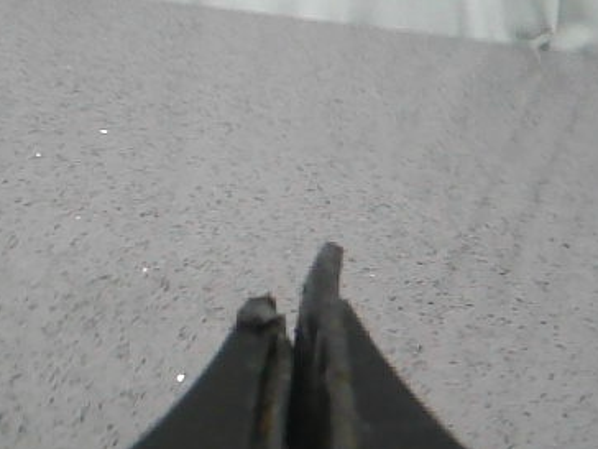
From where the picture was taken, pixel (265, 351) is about 9.9 centimeters away.
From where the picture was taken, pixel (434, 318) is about 39.1 centimeters away.
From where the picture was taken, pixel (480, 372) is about 36.2 centimeters away.
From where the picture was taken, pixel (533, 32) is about 76.9 centimeters away.
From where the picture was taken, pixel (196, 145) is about 51.0 centimeters away.
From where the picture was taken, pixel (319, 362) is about 9.9 centimeters away.
